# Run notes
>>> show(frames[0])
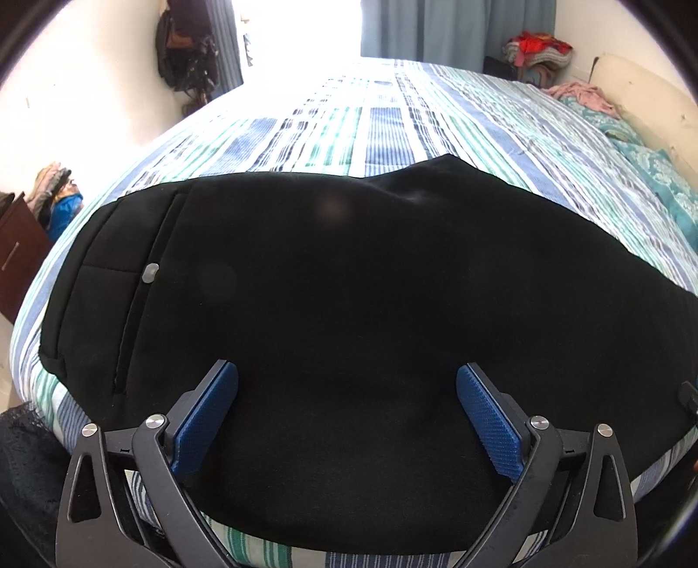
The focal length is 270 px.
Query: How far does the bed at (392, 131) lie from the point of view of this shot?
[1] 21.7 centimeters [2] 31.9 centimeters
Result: [2]
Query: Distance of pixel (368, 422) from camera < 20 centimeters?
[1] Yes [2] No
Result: [1]
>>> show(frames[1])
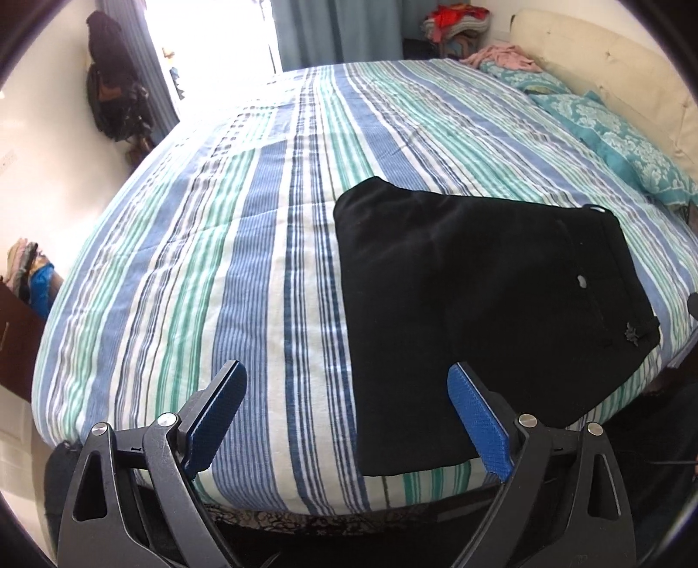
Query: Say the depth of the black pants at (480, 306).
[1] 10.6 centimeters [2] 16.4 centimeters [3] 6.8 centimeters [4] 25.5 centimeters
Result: [2]
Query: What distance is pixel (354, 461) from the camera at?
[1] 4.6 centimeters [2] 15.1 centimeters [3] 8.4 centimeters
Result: [2]
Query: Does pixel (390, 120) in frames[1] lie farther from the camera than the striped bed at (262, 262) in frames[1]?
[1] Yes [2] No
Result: [1]
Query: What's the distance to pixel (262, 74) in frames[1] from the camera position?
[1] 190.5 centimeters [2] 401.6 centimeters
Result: [1]
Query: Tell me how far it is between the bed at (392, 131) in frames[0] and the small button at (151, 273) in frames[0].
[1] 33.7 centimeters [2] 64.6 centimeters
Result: [1]
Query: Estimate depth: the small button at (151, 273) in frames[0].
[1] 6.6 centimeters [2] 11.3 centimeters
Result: [2]
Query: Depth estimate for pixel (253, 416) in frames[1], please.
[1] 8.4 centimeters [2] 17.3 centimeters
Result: [2]
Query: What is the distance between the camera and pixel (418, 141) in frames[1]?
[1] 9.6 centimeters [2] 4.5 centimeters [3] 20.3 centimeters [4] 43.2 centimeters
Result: [4]
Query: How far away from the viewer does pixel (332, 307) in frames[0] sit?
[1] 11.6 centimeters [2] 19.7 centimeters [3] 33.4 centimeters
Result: [1]
